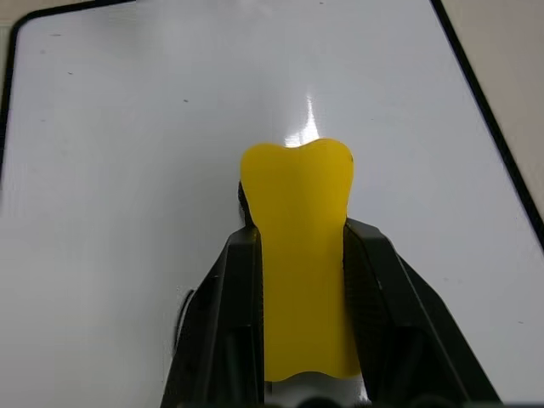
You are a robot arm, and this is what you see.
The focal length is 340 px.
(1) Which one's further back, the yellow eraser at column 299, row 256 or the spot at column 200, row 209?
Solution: spot at column 200, row 209
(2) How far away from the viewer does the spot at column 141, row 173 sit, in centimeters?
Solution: 12.4
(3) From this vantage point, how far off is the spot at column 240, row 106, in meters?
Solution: 0.132
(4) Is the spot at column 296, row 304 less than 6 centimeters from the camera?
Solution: no
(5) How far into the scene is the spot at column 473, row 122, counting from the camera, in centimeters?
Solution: 12.5
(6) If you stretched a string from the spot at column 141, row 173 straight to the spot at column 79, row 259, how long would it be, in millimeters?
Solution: 36
